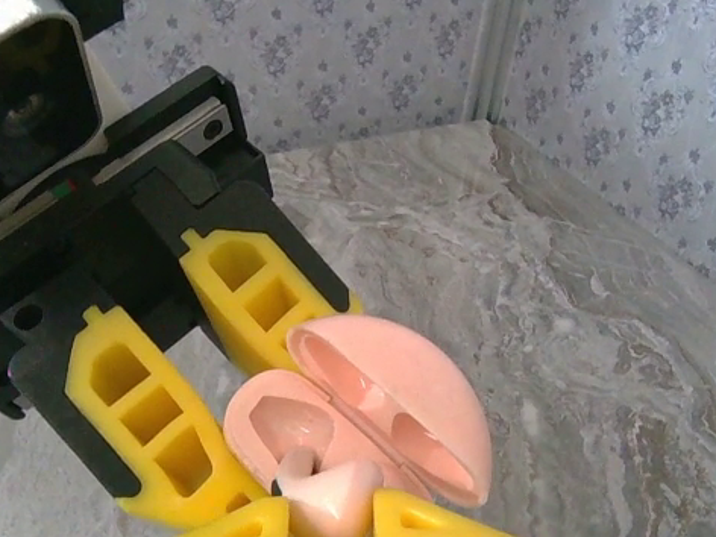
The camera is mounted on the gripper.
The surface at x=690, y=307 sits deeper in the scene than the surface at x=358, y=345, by 0.429 m.
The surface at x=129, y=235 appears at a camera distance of 0.141 m.
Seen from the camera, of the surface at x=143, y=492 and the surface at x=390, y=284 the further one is the surface at x=390, y=284.
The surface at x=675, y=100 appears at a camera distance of 0.603 m.
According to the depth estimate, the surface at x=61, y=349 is 0.117 m from the camera.
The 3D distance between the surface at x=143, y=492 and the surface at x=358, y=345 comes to 0.052 m.
